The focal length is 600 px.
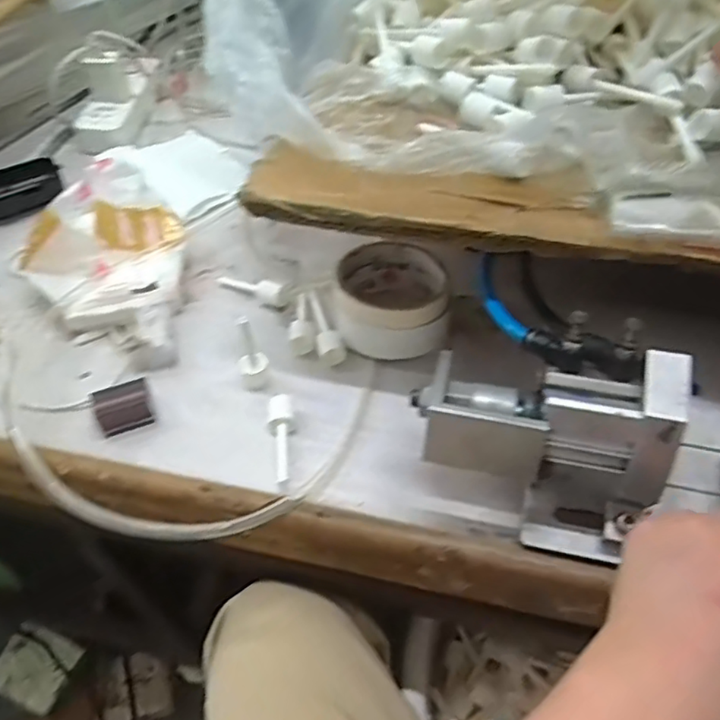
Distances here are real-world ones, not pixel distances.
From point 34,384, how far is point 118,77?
14.99 inches

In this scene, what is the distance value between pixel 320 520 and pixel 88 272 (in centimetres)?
27.8

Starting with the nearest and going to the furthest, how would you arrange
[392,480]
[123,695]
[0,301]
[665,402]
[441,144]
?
[665,402]
[441,144]
[392,480]
[0,301]
[123,695]

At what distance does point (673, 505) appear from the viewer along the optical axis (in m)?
0.348

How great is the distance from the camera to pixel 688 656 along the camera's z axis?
22.2cm

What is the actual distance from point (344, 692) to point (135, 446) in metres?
0.206

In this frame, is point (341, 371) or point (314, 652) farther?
point (341, 371)

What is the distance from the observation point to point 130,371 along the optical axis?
17.46 inches

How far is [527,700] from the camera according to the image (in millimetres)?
480

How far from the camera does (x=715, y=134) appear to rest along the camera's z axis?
36.7cm

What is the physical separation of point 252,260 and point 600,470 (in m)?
0.340

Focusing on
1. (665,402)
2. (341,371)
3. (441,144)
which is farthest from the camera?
(341,371)

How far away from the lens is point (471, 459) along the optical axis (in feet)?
1.058

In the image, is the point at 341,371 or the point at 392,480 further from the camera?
the point at 341,371

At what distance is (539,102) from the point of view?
39.1 centimetres

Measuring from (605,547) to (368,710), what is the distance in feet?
0.557

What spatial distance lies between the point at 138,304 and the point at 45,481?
0.539 feet

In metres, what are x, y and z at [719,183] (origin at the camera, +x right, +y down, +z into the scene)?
(0.203, -0.100, 0.338)

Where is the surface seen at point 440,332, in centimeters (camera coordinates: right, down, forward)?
(6.0, -2.1, 44.9)

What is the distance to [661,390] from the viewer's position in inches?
11.72

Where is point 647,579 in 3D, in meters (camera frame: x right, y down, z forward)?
(0.116, 0.088, 0.241)

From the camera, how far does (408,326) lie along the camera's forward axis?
1.389 ft

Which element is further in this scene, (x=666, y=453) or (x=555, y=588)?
(x=555, y=588)
